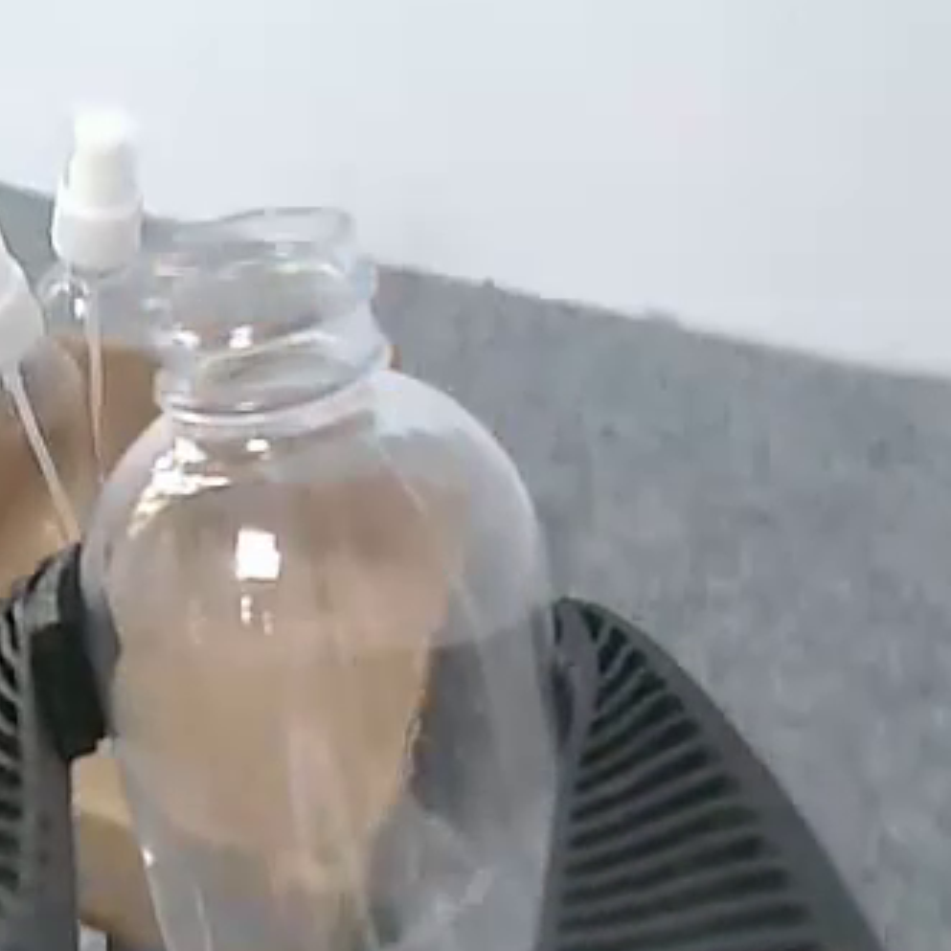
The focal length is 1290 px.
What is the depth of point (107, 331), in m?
0.353
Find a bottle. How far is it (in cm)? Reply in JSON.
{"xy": [314, 573], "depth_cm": 11.2}
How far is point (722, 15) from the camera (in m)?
0.450
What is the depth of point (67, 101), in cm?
55.7
